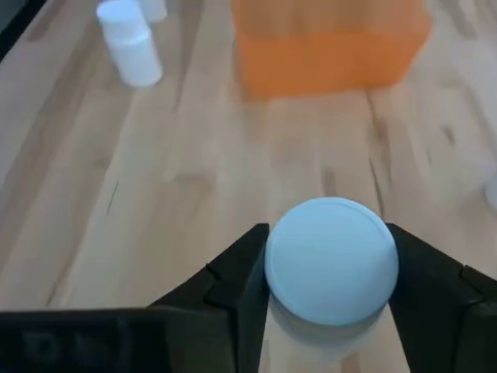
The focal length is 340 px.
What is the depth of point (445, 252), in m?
0.25
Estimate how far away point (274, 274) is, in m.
0.09
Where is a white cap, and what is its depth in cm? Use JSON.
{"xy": [332, 257], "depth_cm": 8.9}
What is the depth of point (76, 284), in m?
0.22
